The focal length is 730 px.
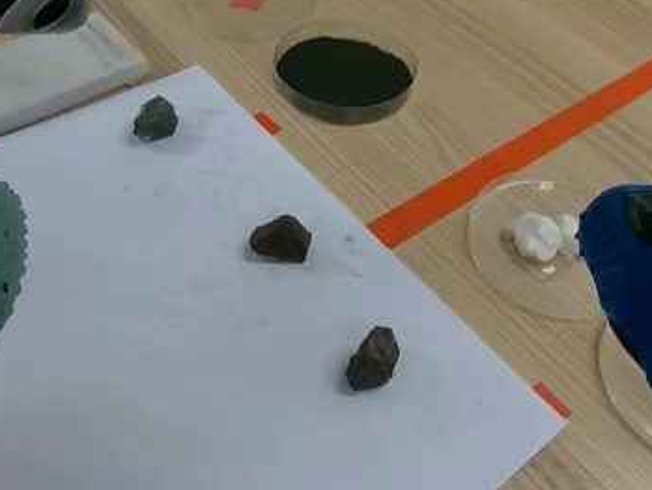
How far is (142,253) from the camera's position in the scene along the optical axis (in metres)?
0.362

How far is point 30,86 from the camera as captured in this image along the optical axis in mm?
410

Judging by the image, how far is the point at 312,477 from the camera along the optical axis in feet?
0.979

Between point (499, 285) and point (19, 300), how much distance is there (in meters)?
0.225

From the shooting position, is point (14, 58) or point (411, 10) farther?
point (411, 10)

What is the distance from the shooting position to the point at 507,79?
1.517 ft

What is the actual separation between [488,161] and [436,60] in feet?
0.310

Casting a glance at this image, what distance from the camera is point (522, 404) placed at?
0.321m

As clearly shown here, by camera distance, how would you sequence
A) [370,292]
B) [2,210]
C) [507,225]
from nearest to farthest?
1. [2,210]
2. [370,292]
3. [507,225]

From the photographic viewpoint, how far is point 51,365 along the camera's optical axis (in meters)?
0.324

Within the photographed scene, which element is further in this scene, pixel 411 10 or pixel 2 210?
pixel 411 10

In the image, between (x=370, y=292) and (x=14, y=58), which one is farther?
(x=14, y=58)

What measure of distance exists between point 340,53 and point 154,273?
0.195 meters

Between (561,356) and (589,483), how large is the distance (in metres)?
0.059

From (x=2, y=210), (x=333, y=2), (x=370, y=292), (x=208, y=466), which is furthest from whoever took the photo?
(x=333, y=2)

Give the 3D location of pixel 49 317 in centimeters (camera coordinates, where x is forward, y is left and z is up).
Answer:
(33.8, 12.3, -3.2)

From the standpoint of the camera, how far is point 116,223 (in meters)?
0.372

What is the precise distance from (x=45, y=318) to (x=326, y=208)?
144 mm

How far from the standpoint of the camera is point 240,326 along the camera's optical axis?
33.9 centimetres

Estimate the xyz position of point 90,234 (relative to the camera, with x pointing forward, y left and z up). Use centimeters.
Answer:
(36.7, 11.5, 0.6)

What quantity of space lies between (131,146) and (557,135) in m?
0.247

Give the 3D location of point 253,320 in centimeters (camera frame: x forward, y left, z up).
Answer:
(34.1, 3.3, -3.4)

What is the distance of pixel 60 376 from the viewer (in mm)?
320
